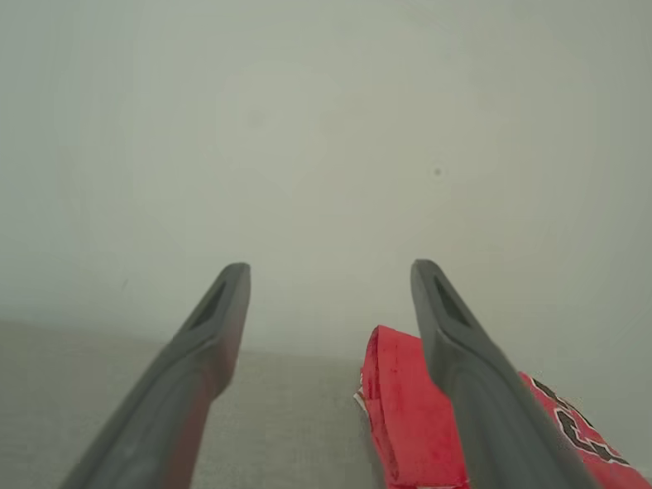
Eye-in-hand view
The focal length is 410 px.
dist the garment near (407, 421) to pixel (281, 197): 330 mm
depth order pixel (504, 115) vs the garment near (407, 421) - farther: Pixel (504, 115)
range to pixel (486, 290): 570 mm
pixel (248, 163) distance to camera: 519 mm
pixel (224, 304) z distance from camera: 92 mm
